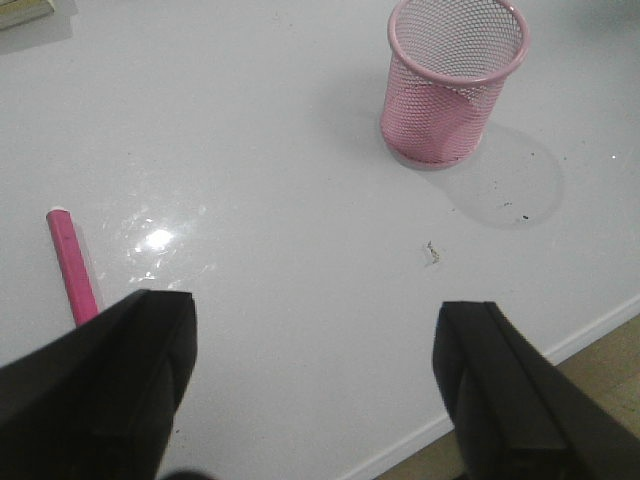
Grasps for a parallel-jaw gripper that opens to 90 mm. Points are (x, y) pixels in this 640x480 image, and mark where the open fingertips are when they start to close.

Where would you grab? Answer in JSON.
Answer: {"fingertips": [[50, 279], [102, 256]]}

